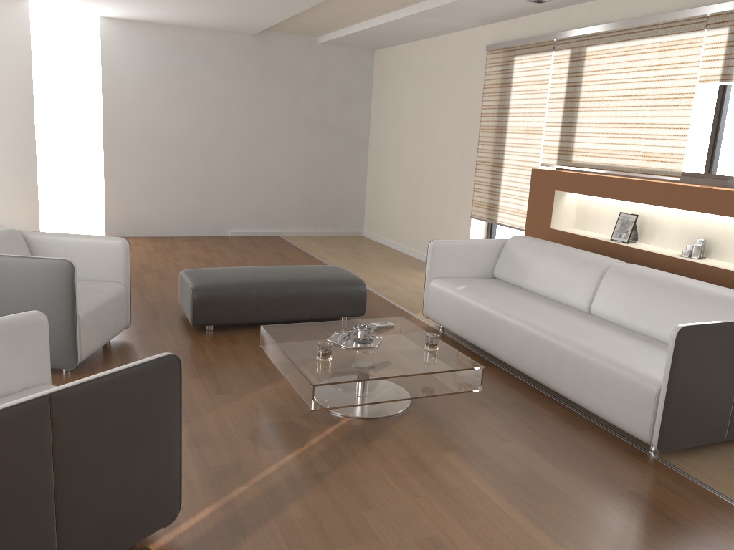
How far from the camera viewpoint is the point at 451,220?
270 inches

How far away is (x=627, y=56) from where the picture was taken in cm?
458

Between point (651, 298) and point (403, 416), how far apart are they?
1.60m

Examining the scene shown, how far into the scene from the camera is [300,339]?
11.1 feet

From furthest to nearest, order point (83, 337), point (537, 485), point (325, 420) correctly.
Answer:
point (83, 337) → point (325, 420) → point (537, 485)

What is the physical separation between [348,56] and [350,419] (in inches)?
250

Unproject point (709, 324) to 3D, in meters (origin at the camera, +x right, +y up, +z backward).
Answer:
(1.53, -0.22, -2.84)

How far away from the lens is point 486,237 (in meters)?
6.65

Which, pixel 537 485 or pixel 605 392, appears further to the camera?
pixel 605 392

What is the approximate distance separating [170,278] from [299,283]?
182 centimetres

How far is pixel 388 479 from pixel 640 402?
4.12 feet

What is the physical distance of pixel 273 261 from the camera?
270 inches

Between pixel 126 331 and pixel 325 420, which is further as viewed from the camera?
pixel 126 331

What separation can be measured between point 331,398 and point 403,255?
4.86m

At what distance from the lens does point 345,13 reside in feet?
21.2

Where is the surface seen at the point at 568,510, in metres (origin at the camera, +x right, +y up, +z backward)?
(0.79, -0.92, -2.49)

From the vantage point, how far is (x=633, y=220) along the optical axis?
183 inches

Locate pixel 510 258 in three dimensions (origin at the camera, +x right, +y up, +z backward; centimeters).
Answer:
(109, 12, -480)

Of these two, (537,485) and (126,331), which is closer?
(537,485)

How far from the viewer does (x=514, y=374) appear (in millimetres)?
3931

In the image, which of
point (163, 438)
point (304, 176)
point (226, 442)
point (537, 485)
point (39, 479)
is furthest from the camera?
point (304, 176)

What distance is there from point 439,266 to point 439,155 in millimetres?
2655

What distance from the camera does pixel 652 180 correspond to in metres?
4.49
